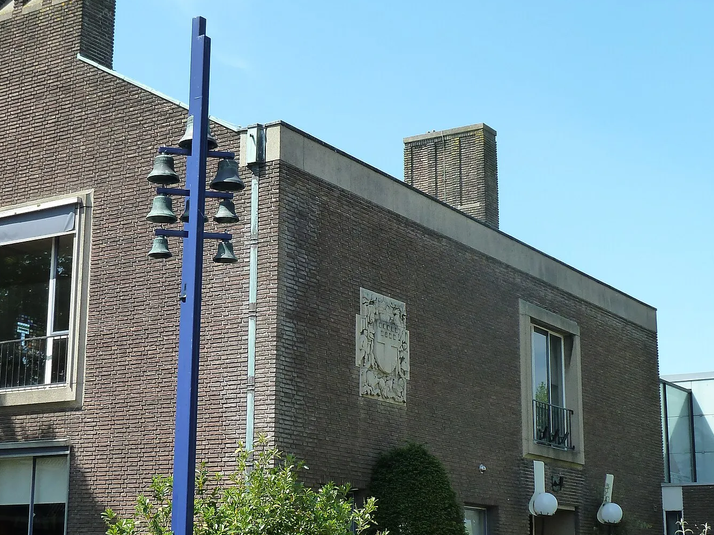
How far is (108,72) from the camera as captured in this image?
19.3 m

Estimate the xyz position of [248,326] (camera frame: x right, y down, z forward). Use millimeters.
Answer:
(-1549, 845, 16871)

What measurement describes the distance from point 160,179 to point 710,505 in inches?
839

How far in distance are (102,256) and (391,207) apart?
4.94 meters

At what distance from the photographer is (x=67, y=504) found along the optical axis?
17.8 metres

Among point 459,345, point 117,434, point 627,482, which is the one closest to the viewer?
point 117,434

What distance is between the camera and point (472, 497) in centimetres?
2112

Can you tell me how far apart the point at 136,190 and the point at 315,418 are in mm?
4596

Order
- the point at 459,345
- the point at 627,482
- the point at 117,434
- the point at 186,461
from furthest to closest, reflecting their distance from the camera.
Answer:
the point at 627,482 > the point at 459,345 > the point at 117,434 > the point at 186,461

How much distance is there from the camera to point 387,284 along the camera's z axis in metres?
19.7

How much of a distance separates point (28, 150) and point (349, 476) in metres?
7.87

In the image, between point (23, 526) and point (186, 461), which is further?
point (23, 526)

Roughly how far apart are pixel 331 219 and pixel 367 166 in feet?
5.17

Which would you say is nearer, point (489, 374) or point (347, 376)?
point (347, 376)

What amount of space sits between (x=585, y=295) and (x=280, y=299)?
11.6 m

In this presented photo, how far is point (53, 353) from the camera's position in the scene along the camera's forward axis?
61.9 feet

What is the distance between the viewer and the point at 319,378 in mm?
17578

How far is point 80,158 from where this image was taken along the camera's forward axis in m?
19.3

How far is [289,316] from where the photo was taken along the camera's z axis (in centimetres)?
1708

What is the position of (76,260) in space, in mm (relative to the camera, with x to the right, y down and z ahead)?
(-4484, -121, 18669)

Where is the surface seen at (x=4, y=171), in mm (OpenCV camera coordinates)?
(-6107, -1675, 20186)

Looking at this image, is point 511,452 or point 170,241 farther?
point 511,452

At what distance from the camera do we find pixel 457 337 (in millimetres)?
21423
